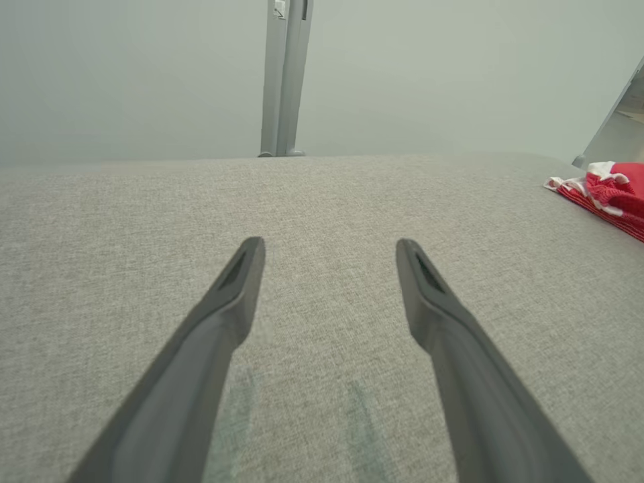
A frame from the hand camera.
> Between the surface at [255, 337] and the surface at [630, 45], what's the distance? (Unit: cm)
118.7 cm
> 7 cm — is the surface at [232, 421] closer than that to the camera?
no
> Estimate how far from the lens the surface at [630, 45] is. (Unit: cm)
80.2 cm
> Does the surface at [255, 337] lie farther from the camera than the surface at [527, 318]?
no
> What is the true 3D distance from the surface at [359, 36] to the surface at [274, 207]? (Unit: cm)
48.5 cm
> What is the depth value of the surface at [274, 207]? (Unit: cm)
24.4 cm
